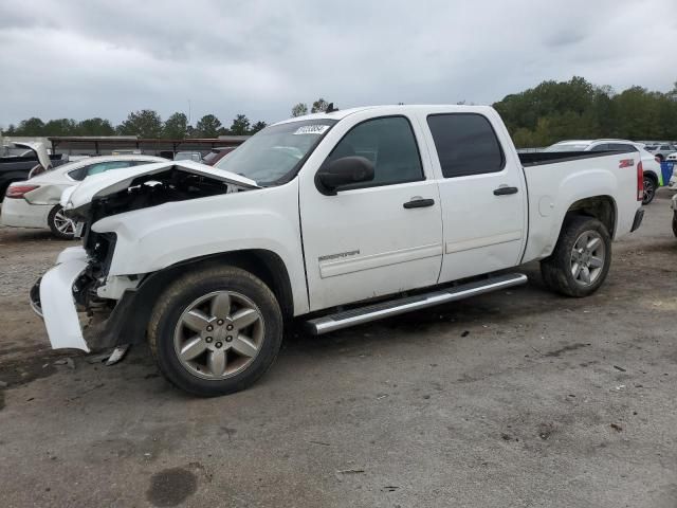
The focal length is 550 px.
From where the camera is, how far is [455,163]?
15.0 ft

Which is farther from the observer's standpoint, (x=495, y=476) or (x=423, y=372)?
(x=423, y=372)

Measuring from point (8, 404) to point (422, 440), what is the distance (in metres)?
2.67

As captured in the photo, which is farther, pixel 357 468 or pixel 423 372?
pixel 423 372

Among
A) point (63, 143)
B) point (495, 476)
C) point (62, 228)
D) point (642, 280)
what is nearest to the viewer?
point (495, 476)

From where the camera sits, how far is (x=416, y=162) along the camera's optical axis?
4.36 metres

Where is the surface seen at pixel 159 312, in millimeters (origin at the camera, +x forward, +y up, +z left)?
(3369, -360, 1099)

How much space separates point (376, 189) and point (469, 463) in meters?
2.03

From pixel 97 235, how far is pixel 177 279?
839 millimetres

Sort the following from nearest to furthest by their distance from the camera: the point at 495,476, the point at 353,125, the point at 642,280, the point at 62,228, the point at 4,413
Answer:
the point at 495,476 → the point at 4,413 → the point at 353,125 → the point at 642,280 → the point at 62,228

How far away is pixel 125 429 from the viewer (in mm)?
3250

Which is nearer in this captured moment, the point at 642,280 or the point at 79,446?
the point at 79,446

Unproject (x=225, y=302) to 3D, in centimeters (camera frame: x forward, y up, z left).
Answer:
(351, -31, 72)

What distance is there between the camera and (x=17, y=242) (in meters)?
10.2

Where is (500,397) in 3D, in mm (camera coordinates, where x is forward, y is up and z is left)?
(3531, -921, -1043)

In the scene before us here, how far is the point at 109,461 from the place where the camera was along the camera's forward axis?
2906 mm

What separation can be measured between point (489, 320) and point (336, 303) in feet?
5.80

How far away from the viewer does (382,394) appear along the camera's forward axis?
3627 mm

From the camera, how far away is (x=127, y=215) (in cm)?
338

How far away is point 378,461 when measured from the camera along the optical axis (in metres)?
2.86

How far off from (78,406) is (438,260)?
279cm

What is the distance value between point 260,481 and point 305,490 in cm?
24

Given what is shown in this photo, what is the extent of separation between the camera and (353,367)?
13.4 feet
